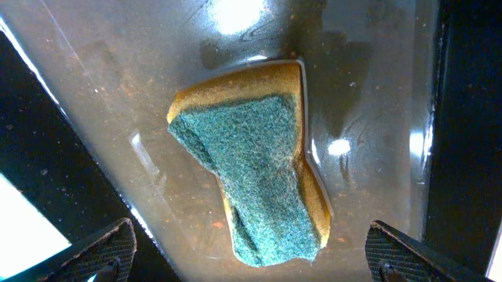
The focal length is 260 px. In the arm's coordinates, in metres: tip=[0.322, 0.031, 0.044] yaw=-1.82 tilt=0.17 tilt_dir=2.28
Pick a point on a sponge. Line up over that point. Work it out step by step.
Sponge: pixel (251, 157)
Going straight down, the gripper lands at: (252, 200)
Gap right in the picture ≈ -0.001 m
Gap up in the picture ≈ 0.023 m
Picture right, in the arm's axes = (cos(yaw), sin(yaw)) = (cos(-1.82), sin(-1.82)) = (-0.247, -0.969)
Picture up, in the arm's axes = (-sin(yaw), cos(yaw)) = (0.969, -0.247)
Move = gap right × picture right + gap up × picture up = -0.001 × (-0.247, -0.969) + 0.023 × (0.969, -0.247) = (0.023, -0.005) m
Goal = tip + move = (0.322, 0.031) + (0.023, -0.005) = (0.345, 0.026) m
Length of the move = √(0.023² + (-0.005)²) = 0.024 m
Lined up already (within 0.02 m)? 0.024 ≥ 0.02, so no
